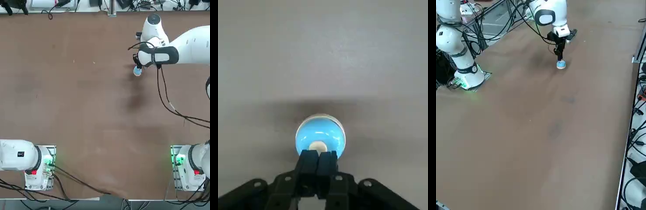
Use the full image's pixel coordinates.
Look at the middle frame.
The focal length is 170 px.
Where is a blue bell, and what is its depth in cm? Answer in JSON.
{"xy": [320, 135], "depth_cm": 18.9}
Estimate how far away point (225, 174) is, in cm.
23.1
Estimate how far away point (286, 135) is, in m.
0.222
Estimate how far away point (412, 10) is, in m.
0.197
